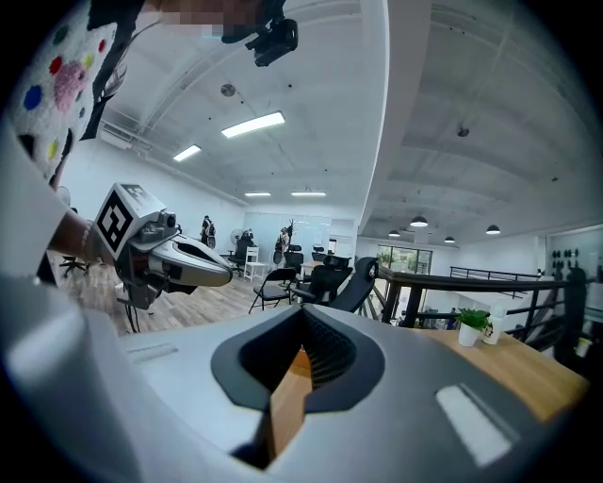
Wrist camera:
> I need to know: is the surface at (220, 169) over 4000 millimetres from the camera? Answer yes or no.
Yes
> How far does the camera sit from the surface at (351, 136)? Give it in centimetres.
The camera is 278.9 centimetres from the surface at (351, 136).
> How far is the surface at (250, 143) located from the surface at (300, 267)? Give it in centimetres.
Close to 362.6 centimetres.
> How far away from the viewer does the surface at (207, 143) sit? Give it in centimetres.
336.9 centimetres or so.
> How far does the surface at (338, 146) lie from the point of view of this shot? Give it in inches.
127.5 inches.
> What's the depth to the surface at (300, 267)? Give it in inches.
Approximately 123.6 inches.
